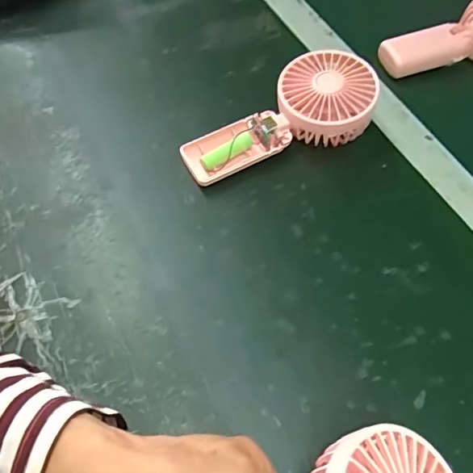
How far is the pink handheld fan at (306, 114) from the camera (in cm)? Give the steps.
Edge pixels: (179, 147), (379, 85)
Real span ≈ 19.1 cm
Span in pixels = √((379 − 179)² + (147 − 85)²) = 209 px
Focal length ≈ 480 px
Depth = focal length × real span / span in pixels = 480 × 19.1 / 209 = 43.9 cm
